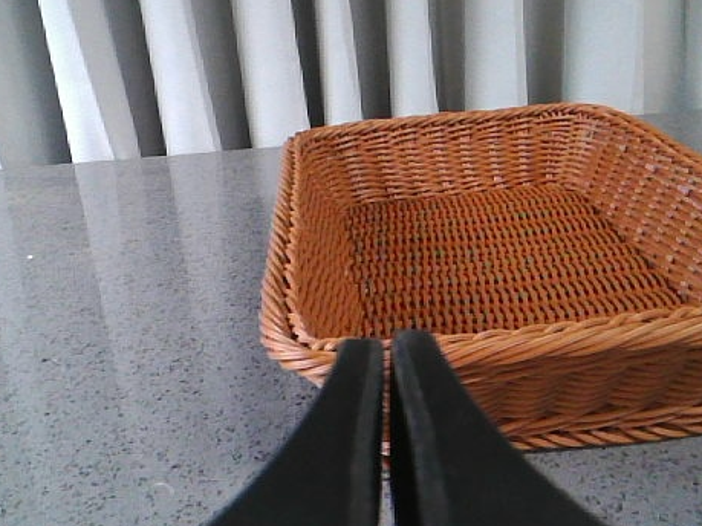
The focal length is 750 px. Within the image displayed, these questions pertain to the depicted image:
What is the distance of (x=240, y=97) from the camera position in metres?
0.785

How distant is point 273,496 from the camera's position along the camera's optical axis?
0.074m

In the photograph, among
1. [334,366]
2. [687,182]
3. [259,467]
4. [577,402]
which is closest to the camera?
[334,366]

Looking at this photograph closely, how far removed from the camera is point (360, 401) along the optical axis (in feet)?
0.307

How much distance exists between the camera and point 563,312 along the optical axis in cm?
38.8

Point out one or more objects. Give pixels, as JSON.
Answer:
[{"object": "brown basket", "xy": [552, 323]}]

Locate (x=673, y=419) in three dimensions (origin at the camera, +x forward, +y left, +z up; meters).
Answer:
(0.303, -0.130, -0.063)

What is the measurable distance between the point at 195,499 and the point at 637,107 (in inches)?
24.78

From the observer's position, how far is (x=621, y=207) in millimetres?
474

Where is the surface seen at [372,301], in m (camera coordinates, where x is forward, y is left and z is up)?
(0.419, -0.012, -0.021)

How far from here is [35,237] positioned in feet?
1.924

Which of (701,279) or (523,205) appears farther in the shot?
(523,205)

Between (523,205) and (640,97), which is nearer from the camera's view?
(523,205)

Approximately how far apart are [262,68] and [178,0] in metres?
0.099

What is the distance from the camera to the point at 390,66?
2.481 feet

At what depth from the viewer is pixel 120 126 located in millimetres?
764

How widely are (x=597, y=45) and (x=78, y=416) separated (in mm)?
607

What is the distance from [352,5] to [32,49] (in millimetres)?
320
